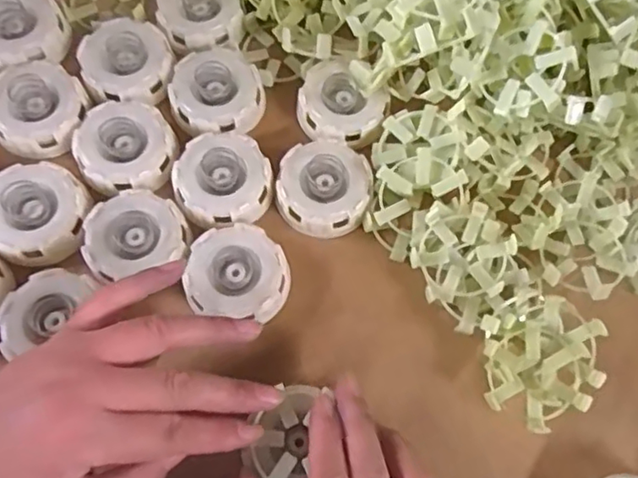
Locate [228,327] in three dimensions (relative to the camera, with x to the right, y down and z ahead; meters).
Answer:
(-0.047, 0.046, 0.319)

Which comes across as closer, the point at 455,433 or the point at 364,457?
the point at 364,457

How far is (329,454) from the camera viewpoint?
29.4 centimetres

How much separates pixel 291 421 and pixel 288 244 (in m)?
0.112

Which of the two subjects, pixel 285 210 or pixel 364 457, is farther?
pixel 285 210

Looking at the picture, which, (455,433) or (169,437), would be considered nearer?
(169,437)

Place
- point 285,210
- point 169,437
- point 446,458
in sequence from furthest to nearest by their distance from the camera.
point 285,210
point 446,458
point 169,437

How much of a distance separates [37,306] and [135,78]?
160 millimetres

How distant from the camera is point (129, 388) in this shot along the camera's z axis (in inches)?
11.27

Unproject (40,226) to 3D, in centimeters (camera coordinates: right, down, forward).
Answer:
(-16.6, -0.7, 37.3)

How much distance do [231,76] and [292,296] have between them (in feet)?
0.496

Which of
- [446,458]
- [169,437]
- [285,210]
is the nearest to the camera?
[169,437]

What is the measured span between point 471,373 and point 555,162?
0.156 m

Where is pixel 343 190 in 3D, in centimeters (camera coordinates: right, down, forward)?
(1.5, -3.0, 38.1)

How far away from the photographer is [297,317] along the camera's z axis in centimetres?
37.2

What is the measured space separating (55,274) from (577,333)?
301 mm

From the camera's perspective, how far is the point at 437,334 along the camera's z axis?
1.208 ft

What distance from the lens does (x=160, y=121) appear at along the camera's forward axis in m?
0.399

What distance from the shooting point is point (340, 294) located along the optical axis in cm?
37.8

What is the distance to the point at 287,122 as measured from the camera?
0.416 metres

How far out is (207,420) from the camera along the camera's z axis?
11.77 inches

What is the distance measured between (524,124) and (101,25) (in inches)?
11.58

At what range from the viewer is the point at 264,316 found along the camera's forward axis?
14.27 inches
